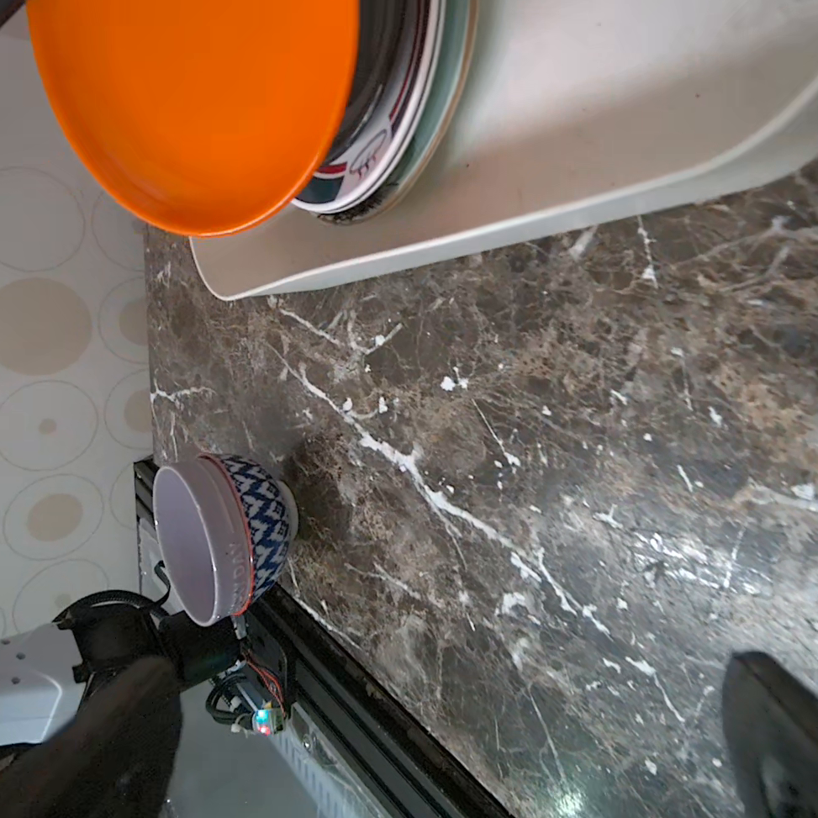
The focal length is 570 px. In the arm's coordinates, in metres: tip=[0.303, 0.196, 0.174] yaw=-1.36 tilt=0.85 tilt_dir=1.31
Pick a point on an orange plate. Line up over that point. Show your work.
Orange plate: pixel (192, 13)
Going straight down, the gripper lands at: (761, 471)
Gap right in the picture ~ -0.168 m
Gap up in the picture ~ 0.160 m
Picture right, in the arm's axes = (cos(yaw), sin(yaw)) = (cos(-1.36), sin(-1.36)) = (0.209, -0.978)
Picture up, in the arm's axes = (-sin(yaw), cos(yaw)) = (0.978, 0.209)
Move = gap right * picture right + gap up * picture up = -0.168 * (0.209, -0.978) + 0.160 * (0.978, 0.209) = (0.121, 0.198) m
New position = tip + move = (0.303, 0.196) + (0.121, 0.198) = (0.424, 0.394) m
Distance to move = sqrt(0.121**2 + 0.198**2) = 0.232 m
Lined up already (within 0.02 m)? 0.232 >= 0.02, so no
